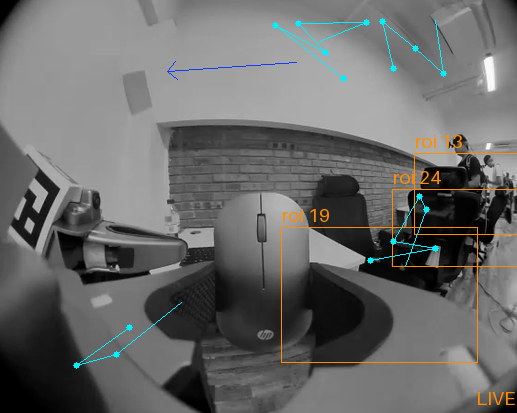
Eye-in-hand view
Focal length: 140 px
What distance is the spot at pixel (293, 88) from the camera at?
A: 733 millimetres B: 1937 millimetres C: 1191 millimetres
A: 733 millimetres
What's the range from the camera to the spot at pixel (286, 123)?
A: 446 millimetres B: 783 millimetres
B: 783 millimetres
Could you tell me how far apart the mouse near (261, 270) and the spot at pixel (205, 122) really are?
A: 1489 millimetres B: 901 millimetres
B: 901 millimetres
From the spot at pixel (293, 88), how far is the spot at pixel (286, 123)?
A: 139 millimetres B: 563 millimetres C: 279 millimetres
C: 279 millimetres
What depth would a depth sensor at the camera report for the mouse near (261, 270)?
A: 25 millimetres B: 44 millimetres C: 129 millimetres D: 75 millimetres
D: 75 millimetres
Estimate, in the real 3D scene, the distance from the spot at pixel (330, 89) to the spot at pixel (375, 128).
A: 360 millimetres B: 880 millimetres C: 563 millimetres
C: 563 millimetres
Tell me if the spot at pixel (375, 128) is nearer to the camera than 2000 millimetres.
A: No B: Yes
B: Yes
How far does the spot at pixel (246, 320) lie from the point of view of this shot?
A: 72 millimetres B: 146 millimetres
A: 72 millimetres
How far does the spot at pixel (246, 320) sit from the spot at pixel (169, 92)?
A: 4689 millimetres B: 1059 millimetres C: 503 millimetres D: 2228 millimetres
B: 1059 millimetres
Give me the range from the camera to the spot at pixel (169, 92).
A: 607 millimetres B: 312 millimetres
A: 607 millimetres
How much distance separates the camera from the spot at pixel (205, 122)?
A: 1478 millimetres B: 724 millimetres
B: 724 millimetres
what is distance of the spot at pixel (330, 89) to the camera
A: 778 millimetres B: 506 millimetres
A: 778 millimetres
